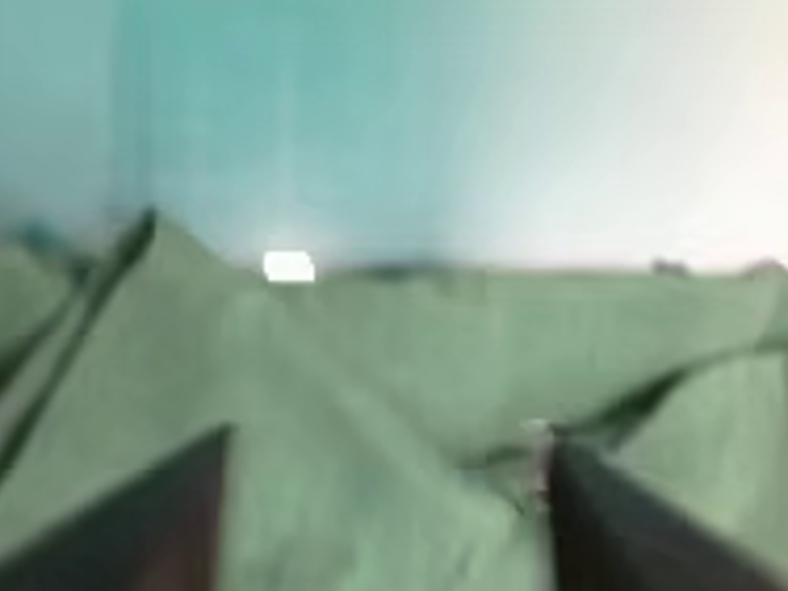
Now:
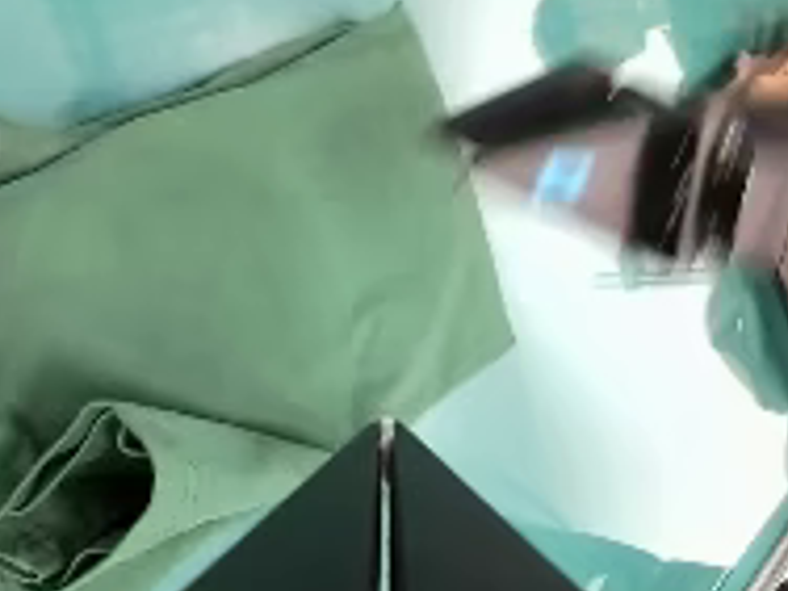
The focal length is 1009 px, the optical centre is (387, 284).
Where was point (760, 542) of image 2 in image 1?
out of view
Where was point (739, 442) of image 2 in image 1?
out of view
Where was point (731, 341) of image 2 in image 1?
out of view
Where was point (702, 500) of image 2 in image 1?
out of view
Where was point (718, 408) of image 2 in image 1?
out of view
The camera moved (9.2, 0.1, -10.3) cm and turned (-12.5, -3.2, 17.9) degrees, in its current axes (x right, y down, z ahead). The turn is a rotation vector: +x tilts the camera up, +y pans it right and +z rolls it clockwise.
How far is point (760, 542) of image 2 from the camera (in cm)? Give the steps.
In image 1: out of view, so can't triangulate
Depth ≈ 79.2 cm
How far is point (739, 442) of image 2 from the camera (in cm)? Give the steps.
In image 1: out of view, so can't triangulate
Depth ≈ 77.8 cm
